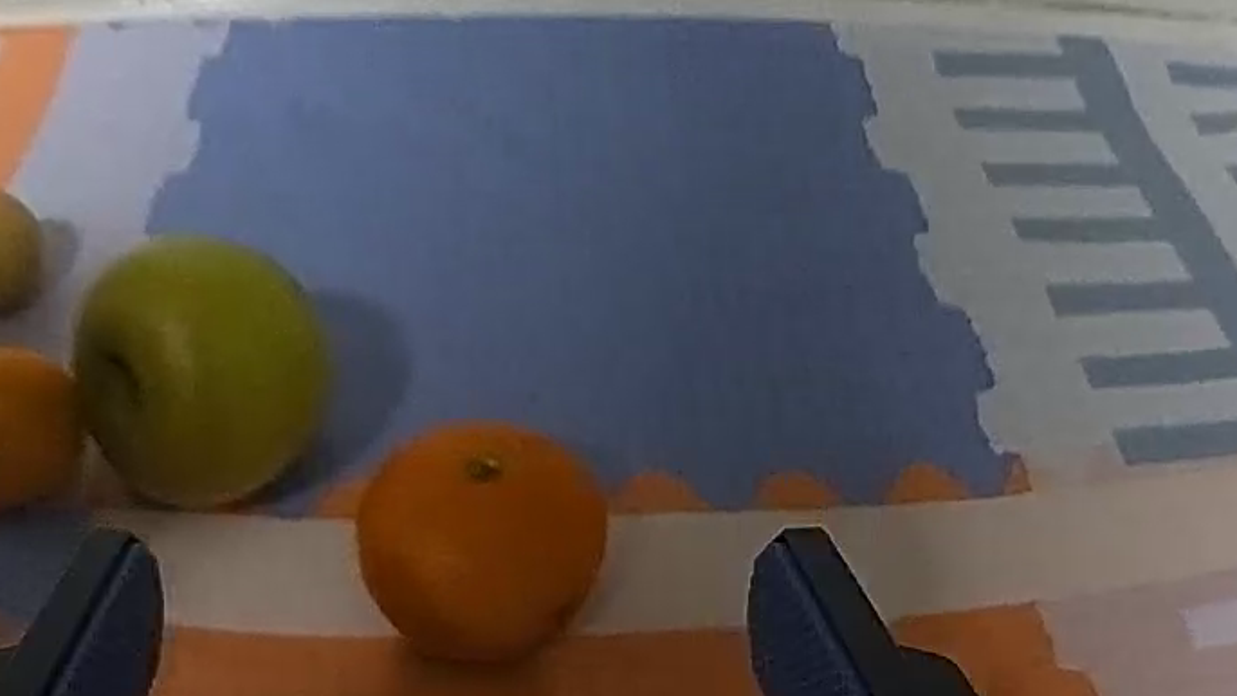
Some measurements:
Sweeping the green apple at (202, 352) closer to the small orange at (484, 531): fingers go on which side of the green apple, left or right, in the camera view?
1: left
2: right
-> 1
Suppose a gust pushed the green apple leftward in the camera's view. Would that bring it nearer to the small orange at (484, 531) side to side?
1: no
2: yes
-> 1
